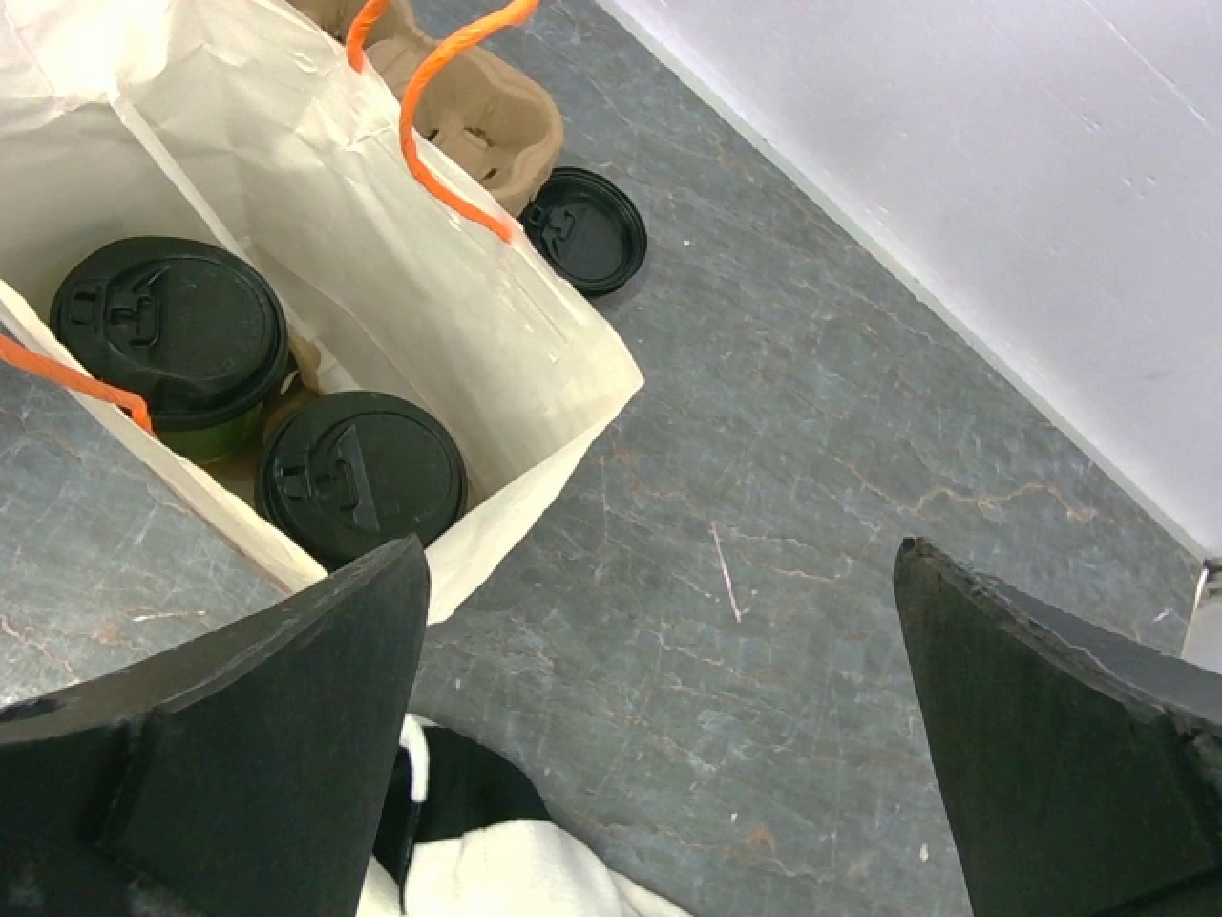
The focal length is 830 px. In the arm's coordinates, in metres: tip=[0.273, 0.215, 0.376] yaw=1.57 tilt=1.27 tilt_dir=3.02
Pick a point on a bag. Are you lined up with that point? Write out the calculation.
Bag: at (107, 119)
Where the gripper would land if lowered vertically: (433, 698)
Error right in the picture ≈ -0.153 m
Error up in the picture ≈ 0.177 m
Picture right, in the arm's axes = (cos(yaw), sin(yaw)) = (cos(1.57), sin(1.57)) = (0.001, 1.000)
Picture up, in the arm's axes = (-sin(yaw), cos(yaw)) = (-1.000, 0.001)
Move = error right * picture right + error up * picture up = -0.153 * (0.001, 1.000) + 0.177 * (-1.000, 0.001) = (-0.177, -0.153) m
Goal = tip + move = (0.273, 0.215) + (-0.177, -0.153) = (0.096, 0.062) m
Distance to move = sqrt((-0.177)^2 + (-0.153)^2) = 0.234 m
Lined up (within 0.02 m)? 0.234 >= 0.02, so no
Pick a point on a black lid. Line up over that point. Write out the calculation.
Black lid: at (168, 314)
Where the gripper would land if lowered vertically: (433, 698)
Error right in the picture ≈ -0.139 m
Error up in the picture ≈ 0.142 m
Picture right, in the arm's axes = (cos(yaw), sin(yaw)) = (cos(1.57), sin(1.57)) = (0.001, 1.000)
Picture up, in the arm's axes = (-sin(yaw), cos(yaw)) = (-1.000, 0.001)
Move = error right * picture right + error up * picture up = -0.139 * (0.001, 1.000) + 0.142 * (-1.000, 0.001) = (-0.142, -0.139) m
Goal = tip + move = (0.273, 0.215) + (-0.142, -0.139) = (0.131, 0.076) m
Distance to move = sqrt((-0.142)^2 + (-0.139)^2) = 0.199 m
Lined up before the move (within 0.02 m)? 0.199 >= 0.02, so no
